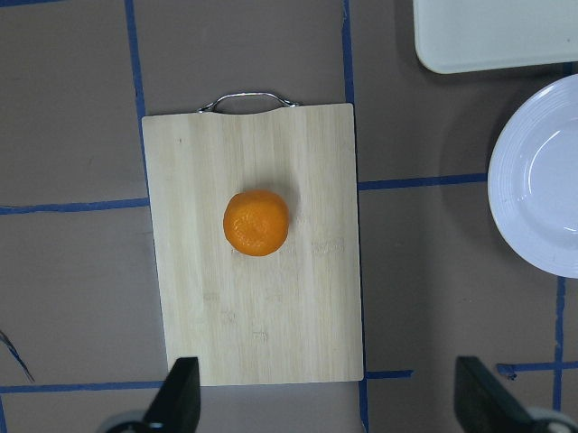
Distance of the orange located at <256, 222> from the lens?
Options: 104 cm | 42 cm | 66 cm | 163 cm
42 cm
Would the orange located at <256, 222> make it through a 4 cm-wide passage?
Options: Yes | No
No
